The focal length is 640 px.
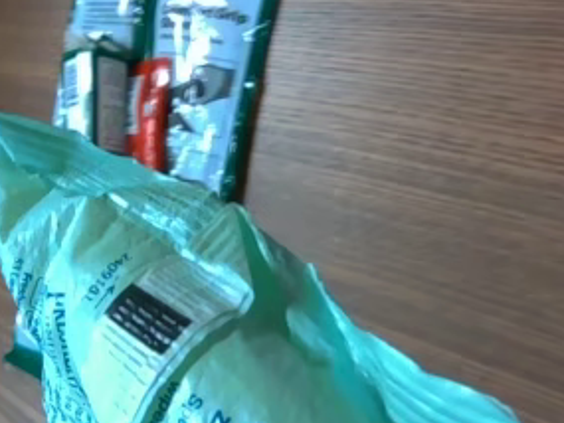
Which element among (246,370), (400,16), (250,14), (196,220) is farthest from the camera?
(250,14)

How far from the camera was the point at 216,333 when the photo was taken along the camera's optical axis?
8.3 cm

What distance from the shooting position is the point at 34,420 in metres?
0.41

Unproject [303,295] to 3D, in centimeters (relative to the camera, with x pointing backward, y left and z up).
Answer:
(-9.8, -0.3, -1.3)

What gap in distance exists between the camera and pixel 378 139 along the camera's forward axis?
11.79 inches

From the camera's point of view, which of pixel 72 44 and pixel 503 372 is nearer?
pixel 503 372

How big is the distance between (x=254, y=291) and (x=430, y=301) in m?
0.21

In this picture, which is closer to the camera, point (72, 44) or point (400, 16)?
point (400, 16)

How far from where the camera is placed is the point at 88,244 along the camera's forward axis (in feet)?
0.32

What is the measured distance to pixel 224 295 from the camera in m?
0.09

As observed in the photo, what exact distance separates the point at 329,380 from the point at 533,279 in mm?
204

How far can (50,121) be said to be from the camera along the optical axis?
40.3cm

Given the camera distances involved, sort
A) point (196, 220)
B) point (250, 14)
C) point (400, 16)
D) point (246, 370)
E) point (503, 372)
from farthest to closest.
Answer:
point (250, 14) → point (400, 16) → point (503, 372) → point (196, 220) → point (246, 370)

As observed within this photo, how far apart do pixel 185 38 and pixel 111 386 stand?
0.27 meters

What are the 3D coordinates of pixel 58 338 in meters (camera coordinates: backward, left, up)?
(-0.091, 0.033, -0.019)

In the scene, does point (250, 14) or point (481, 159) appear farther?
point (250, 14)

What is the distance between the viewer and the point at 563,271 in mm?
264

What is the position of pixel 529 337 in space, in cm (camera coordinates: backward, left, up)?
(-26.9, -9.8, -5.1)

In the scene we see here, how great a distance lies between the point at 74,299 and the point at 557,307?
0.22 m

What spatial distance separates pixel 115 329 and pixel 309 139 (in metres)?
0.24

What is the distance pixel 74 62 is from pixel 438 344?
0.760 ft

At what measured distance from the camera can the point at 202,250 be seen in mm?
96

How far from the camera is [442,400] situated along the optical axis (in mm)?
90
